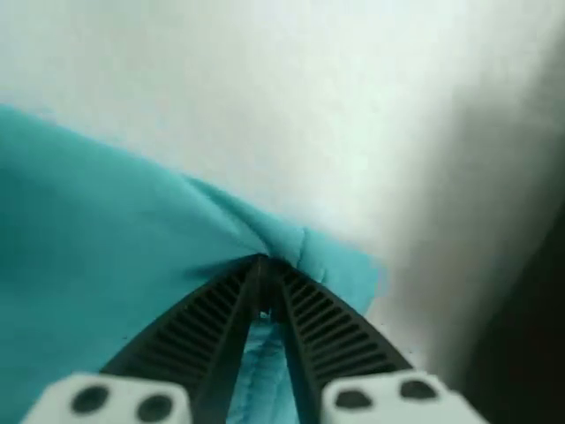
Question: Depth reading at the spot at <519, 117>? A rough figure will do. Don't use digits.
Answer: Twelve centimetres

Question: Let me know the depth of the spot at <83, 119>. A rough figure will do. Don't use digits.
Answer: Eleven centimetres

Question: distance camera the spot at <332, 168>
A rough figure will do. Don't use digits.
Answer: Twelve centimetres

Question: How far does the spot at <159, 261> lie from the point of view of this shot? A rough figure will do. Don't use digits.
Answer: Twelve centimetres

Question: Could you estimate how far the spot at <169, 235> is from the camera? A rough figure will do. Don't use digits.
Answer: Twelve centimetres

